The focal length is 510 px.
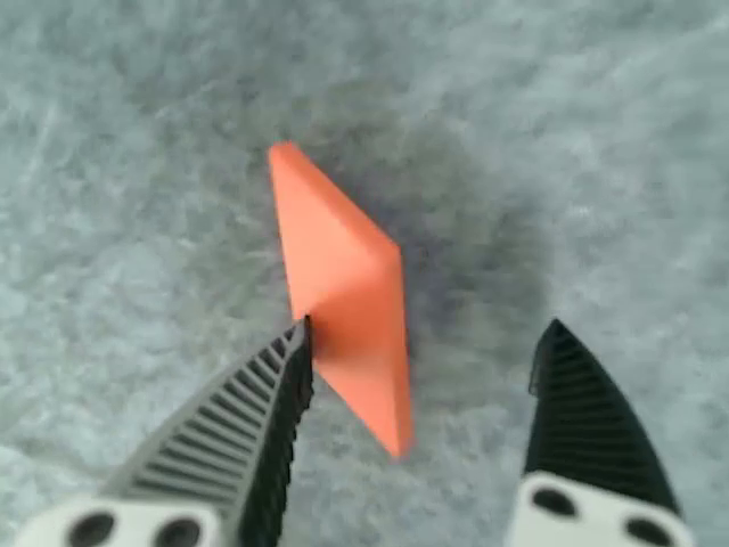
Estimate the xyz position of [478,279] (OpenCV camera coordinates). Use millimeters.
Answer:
(28, 1, 124)

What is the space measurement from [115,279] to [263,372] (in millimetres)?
52

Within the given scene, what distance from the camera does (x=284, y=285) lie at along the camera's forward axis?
127 mm

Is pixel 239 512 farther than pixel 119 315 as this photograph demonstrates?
No

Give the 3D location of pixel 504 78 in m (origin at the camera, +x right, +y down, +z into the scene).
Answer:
(0.031, -0.044, 0.114)

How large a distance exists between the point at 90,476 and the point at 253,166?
0.315 ft

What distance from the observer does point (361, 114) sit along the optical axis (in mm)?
118

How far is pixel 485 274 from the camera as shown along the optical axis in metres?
0.12

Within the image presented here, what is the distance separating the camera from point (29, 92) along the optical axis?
0.397 feet

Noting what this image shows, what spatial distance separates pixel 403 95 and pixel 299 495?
106mm

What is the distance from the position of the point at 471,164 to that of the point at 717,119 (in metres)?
0.06

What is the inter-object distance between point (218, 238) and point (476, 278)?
0.208ft

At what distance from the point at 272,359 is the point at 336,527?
61mm

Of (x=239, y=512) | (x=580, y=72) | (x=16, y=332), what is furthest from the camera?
(x=16, y=332)

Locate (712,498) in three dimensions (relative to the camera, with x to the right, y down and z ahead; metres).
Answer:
(0.091, 0.058, 0.133)

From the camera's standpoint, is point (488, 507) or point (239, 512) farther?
point (488, 507)

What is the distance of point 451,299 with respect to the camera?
0.13 meters

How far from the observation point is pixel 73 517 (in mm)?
69

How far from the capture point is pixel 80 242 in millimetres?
128

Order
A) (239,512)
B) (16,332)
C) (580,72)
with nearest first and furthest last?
(239,512), (580,72), (16,332)

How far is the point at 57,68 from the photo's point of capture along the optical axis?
0.391 ft

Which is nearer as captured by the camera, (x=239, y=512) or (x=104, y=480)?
(x=239, y=512)

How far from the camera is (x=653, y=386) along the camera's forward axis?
128 mm
